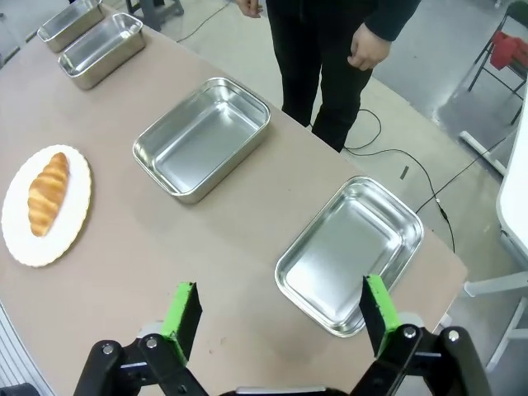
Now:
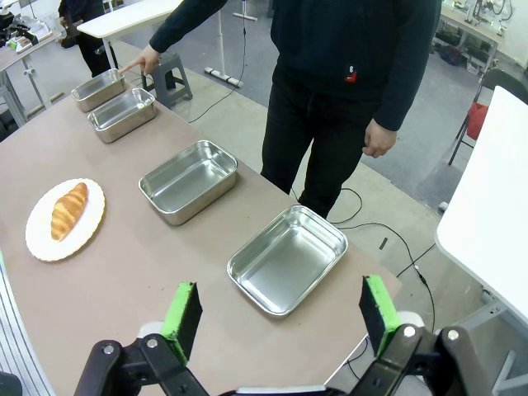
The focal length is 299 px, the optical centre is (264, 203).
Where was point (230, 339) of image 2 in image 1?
[280, 356]
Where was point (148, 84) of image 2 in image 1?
[133, 4]
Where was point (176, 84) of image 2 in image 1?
[166, 1]
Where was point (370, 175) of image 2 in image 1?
[387, 95]
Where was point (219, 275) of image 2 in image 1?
[258, 273]
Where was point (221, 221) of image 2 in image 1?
[252, 193]
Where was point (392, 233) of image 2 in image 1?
[413, 162]
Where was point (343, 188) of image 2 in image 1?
[361, 109]
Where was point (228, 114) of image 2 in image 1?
[226, 28]
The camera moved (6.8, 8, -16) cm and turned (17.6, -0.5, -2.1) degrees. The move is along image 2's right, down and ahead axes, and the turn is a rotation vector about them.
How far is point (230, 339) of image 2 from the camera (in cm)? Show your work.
Same point in image 1: (280, 356)
Lens distortion: too large to triangulate
Depth ≈ 43.4 cm
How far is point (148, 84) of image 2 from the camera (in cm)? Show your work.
Same point in image 1: (133, 4)
Lens distortion: too large to triangulate
Depth ≈ 241.5 cm
